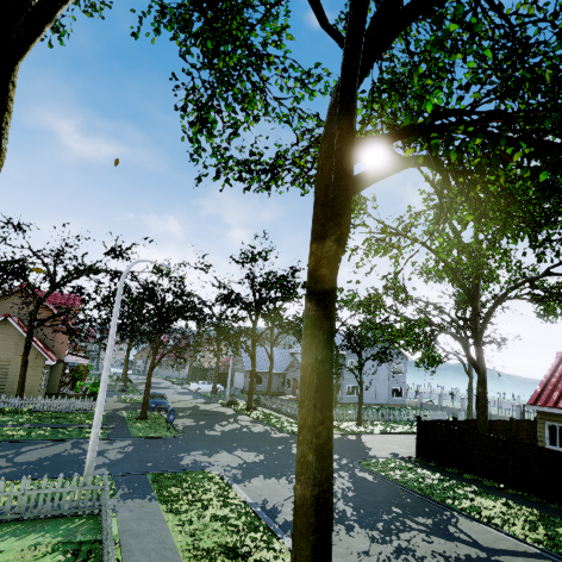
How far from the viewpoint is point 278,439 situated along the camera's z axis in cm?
2394

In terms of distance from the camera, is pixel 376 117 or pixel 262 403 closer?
pixel 376 117

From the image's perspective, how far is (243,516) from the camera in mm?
11649

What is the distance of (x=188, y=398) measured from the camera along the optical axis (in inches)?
1743

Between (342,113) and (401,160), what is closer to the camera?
(342,113)

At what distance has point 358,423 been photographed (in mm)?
30500

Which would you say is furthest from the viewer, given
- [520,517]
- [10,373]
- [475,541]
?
[10,373]

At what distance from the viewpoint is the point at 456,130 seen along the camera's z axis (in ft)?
17.3

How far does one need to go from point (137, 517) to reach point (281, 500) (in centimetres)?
480

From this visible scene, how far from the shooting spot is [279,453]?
2048 centimetres

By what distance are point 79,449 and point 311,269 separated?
17603 millimetres

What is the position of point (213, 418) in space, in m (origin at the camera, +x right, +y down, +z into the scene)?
(-5.25, 11.13, 30.82)

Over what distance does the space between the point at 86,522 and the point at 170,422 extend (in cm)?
1469

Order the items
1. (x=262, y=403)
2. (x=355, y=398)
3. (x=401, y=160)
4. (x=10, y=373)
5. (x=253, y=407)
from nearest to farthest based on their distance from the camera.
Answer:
1. (x=401, y=160)
2. (x=10, y=373)
3. (x=253, y=407)
4. (x=262, y=403)
5. (x=355, y=398)

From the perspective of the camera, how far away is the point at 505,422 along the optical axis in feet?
79.6

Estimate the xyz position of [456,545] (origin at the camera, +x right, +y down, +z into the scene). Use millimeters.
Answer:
(5150, 7734, 10444)

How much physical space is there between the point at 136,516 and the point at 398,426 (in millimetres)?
25568

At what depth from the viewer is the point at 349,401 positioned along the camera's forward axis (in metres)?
44.9

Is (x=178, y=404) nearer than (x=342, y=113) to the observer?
No

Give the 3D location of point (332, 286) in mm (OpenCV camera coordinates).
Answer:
(1007, 114, 7098)

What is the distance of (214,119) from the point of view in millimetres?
17358

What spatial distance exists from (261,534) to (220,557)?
1.76 metres

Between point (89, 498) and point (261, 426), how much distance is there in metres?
17.0
